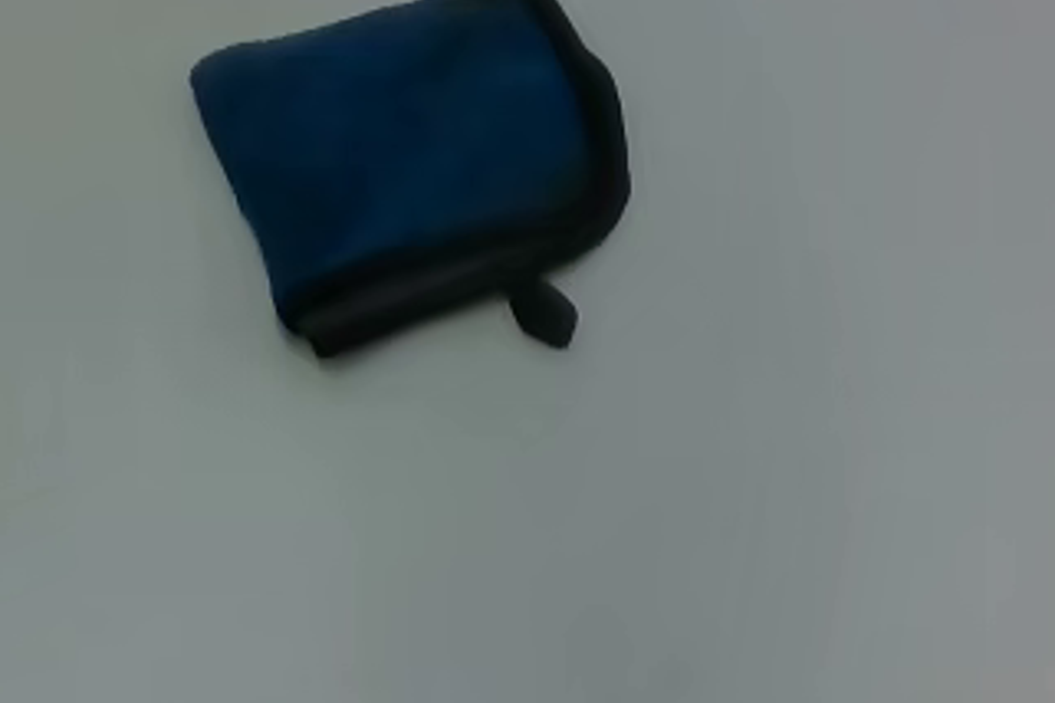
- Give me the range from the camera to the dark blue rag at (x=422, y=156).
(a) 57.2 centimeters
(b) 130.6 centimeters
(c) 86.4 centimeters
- (a)
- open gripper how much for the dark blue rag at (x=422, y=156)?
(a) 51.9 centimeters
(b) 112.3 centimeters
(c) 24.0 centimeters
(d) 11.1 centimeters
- (d)
